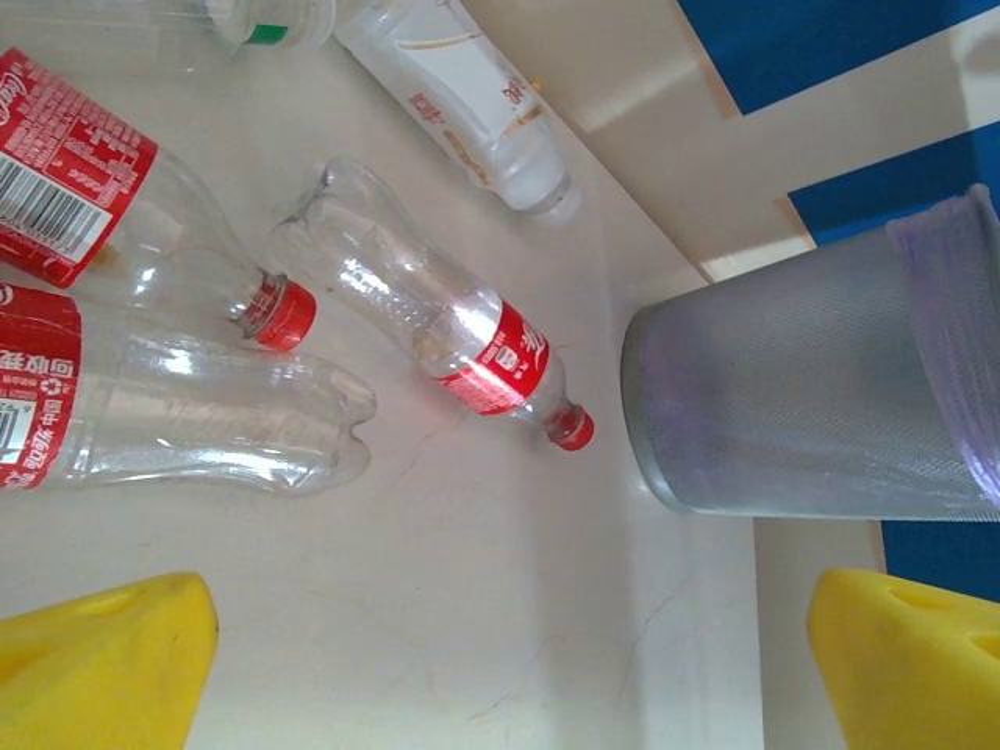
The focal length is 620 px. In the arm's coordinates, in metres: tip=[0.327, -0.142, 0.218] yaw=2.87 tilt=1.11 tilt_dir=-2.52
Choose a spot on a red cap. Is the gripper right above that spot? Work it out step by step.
Red cap: at (289, 321)
Going straight down, the gripper lands at: (60, 593)
Offset right in the picture ≈ 0.049 m
Offset up in the picture ≈ 0.108 m
Picture right, in the arm's axes = (cos(yaw), sin(yaw)) = (cos(2.87), sin(2.87)) = (-0.963, 0.268)
Picture up, in the arm's axes = (-sin(yaw), cos(yaw)) = (-0.268, -0.963)
Move = offset right × picture right + offset up × picture up = 0.049 × (-0.963, 0.268) + 0.108 × (-0.268, -0.963) = (-0.076, -0.091) m
Target = tip + move = (0.327, -0.142) + (-0.076, -0.091) = (0.251, -0.233) m
Length of the move = √((-0.076)² + (-0.091)²) = 0.119 m
Lined up (within 0.02 m)? 0.119 ≥ 0.02, so no
